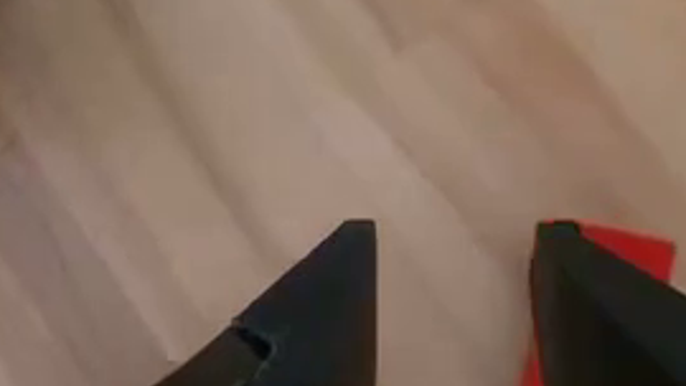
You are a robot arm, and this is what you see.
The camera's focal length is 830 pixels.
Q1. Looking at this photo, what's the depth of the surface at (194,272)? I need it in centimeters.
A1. 15.1

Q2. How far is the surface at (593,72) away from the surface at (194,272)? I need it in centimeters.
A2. 8.0

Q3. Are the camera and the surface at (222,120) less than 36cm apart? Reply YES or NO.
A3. YES

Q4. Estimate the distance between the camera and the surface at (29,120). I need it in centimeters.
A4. 15.7

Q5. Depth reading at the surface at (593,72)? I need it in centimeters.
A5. 14.5

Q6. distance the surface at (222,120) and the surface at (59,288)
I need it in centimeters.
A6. 4.2

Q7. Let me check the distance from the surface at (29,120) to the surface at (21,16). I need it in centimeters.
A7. 2.1

